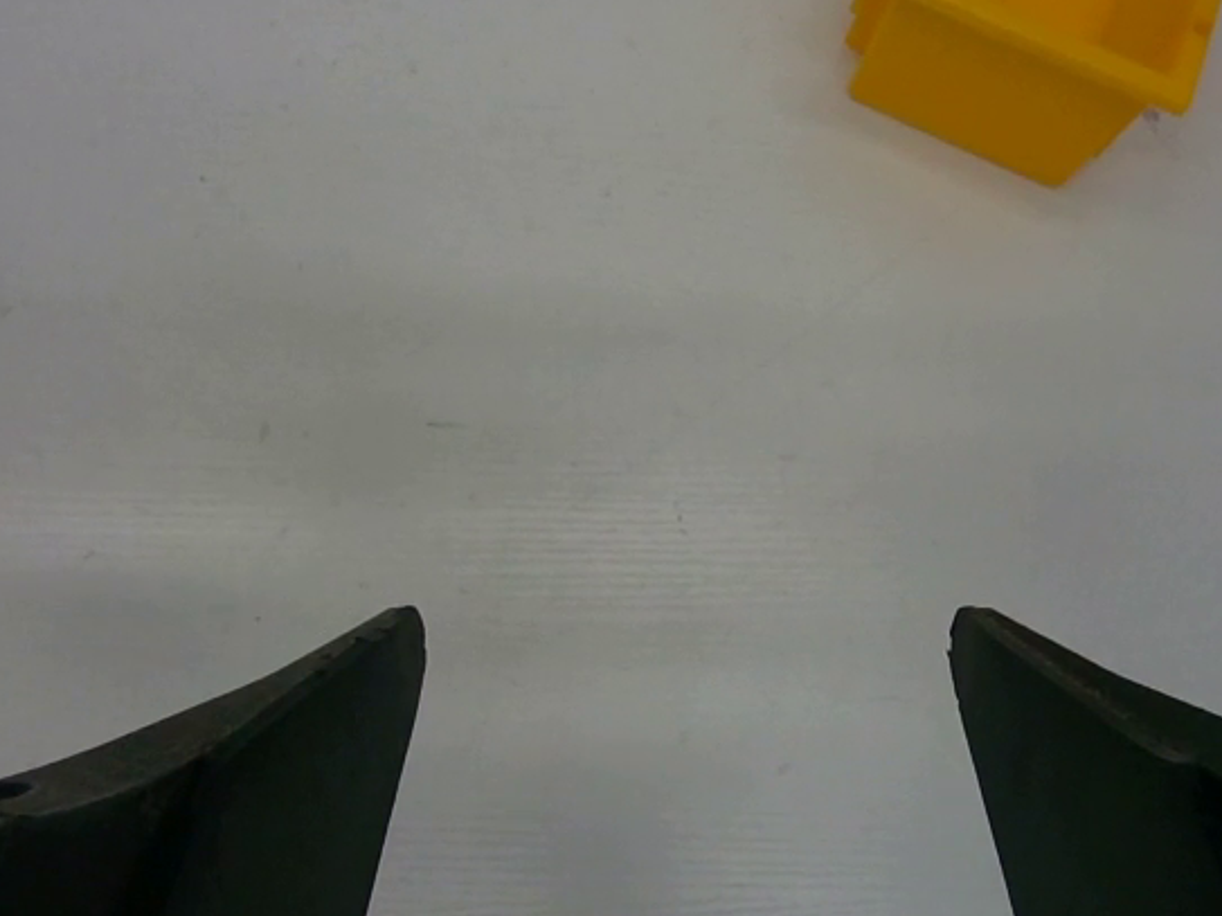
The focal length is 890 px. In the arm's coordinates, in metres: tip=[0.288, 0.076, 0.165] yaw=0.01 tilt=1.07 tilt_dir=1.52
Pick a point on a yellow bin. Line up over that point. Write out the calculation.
Yellow bin: pixel (1022, 57)
Spot straight below the gripper: (642, 646)
Offset right in the picture ≈ 0.131 m
Offset up in the picture ≈ 0.209 m
Picture right, in the arm's axes = (cos(yaw), sin(yaw)) = (cos(0.01), sin(0.01)) = (1.000, 0.010)
Picture up, in the arm's axes = (-sin(yaw), cos(yaw)) = (-0.010, 1.000)
Move = offset right × picture right + offset up × picture up = 0.131 × (1.000, 0.010) + 0.209 × (-0.010, 1.000) = (0.129, 0.210) m
Goal = tip + move = (0.288, 0.076) + (0.129, 0.210) = (0.417, 0.286) m
Length of the move = √(0.129² + 0.210²) = 0.246 m
Lined up to begin with (within 0.02 m)? 0.246 ≥ 0.02, so no
